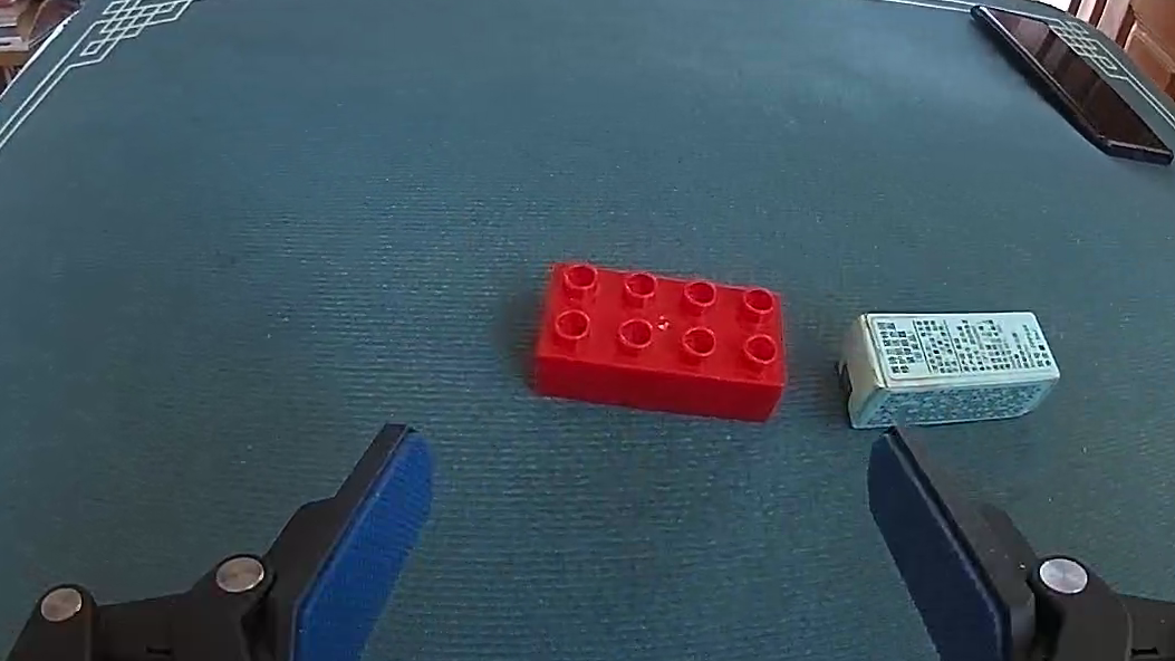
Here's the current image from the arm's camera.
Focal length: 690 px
The red building brick at column 661, row 341 and the small pale printed box at column 947, row 367 sit about 0.078 m from each other.
In reality, the red building brick at column 661, row 341 is 0.036 m wide.
Between the black phone at column 1067, row 80 and the red building brick at column 661, row 341, the one that comes first in depth is the red building brick.
The teal table mat at column 432, row 179 is at a depth of 0.236 m.
The black phone at column 1067, row 80 and the teal table mat at column 432, row 179 are 0.367 m apart.
